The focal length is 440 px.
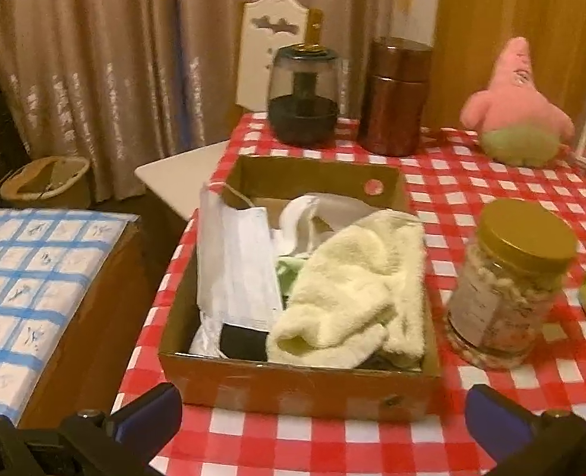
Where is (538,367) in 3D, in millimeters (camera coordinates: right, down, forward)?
(239, 123, 372)

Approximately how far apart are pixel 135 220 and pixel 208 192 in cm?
70.0

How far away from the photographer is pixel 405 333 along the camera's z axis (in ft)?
1.175

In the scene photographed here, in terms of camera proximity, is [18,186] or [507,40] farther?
[18,186]

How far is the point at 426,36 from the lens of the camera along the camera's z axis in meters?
0.816

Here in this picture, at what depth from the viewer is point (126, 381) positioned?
362 mm

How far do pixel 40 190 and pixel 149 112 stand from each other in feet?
2.027

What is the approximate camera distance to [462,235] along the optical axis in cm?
56.0

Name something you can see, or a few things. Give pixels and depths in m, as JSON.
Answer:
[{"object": "cardboard box", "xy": [298, 385], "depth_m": 0.315}, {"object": "cream towel", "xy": [357, 299], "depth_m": 0.374}]

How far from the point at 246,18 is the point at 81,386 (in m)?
1.189

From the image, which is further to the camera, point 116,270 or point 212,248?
point 116,270

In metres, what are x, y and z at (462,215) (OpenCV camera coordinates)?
(0.239, -0.035, 0.597)

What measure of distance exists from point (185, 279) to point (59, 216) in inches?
35.19

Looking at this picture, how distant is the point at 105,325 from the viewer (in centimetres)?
95.2

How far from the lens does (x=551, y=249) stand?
0.314 m

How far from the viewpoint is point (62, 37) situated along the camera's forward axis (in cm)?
157.3

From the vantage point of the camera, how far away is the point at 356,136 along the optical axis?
0.786 meters

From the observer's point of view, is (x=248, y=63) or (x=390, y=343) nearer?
(x=390, y=343)
